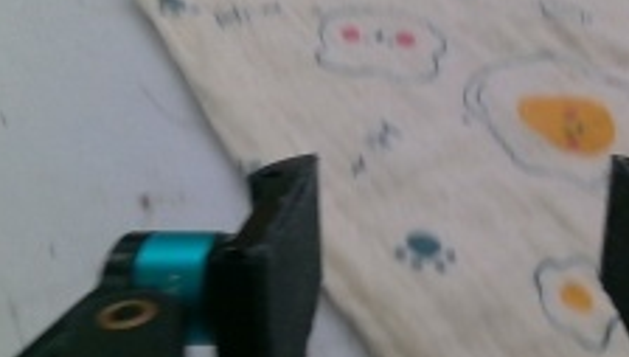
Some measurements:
Need depth of the point at (358, 1) from the camera.
Roughly 27.2 cm.
Need depth of the cloth located at (540, 77) from the camera.
Roughly 24.4 cm.
Need depth of the point at (105, 296) from the camera.
Roughly 7.4 cm.
Need depth of the point at (209, 172) from the camera.
Roughly 19.6 cm.
